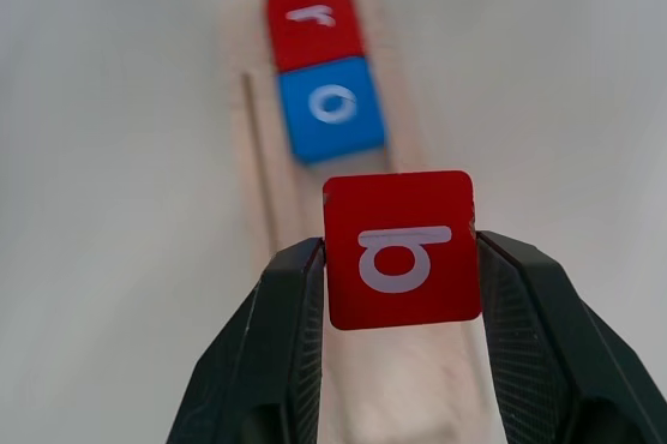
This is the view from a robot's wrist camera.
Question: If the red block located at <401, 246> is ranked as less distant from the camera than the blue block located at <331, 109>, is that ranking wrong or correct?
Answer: Correct

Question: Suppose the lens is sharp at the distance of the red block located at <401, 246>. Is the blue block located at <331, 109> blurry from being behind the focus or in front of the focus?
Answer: Behind the focus

